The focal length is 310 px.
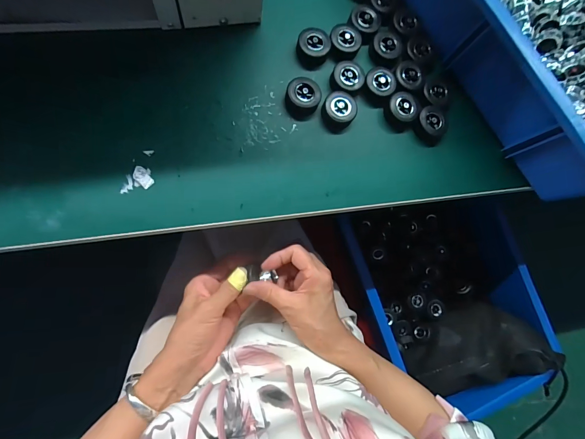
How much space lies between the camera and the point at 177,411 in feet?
0.96

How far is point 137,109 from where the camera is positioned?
12.87 inches

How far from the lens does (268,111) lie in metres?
0.34

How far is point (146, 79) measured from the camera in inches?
13.84

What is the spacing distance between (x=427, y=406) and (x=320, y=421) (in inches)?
7.17

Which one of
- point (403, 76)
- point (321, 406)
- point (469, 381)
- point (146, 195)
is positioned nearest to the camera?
point (321, 406)

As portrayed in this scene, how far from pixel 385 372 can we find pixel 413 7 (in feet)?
1.43

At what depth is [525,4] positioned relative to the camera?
31.4 centimetres

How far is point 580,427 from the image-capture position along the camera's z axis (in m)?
1.14

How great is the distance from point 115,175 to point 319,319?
258mm

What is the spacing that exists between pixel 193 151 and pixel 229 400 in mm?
245

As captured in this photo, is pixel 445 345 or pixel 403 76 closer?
pixel 403 76

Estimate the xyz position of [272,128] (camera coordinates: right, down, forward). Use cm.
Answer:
(-2.2, -9.9, 33.9)

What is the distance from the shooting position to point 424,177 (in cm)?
36.5

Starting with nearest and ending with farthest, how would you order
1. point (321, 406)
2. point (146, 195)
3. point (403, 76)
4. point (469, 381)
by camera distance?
1. point (321, 406)
2. point (146, 195)
3. point (403, 76)
4. point (469, 381)

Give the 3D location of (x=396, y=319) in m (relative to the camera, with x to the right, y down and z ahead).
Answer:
(0.196, 0.187, 0.583)

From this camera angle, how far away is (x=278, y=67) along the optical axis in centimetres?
35.3

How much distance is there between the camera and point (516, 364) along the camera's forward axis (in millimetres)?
520

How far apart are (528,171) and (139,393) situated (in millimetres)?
491

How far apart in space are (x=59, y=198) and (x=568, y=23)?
538 mm

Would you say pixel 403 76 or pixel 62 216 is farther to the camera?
pixel 403 76

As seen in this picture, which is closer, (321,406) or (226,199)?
(321,406)

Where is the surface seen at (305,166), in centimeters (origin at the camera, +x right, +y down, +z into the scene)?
(1.4, -5.7, 33.7)
